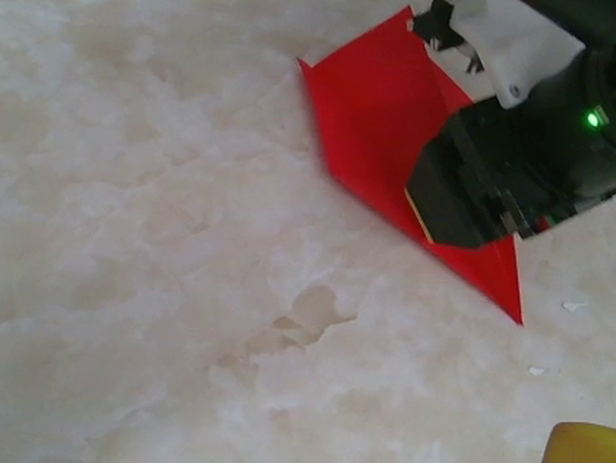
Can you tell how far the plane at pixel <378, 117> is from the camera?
Roughly 36.6 centimetres
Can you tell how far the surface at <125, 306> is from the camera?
Roughly 28.4 centimetres
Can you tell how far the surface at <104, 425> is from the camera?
Roughly 25.5 centimetres
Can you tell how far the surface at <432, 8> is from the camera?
Roughly 29.8 centimetres
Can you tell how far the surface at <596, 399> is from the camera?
Roughly 32.9 centimetres
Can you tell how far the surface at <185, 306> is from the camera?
Roughly 29.2 centimetres
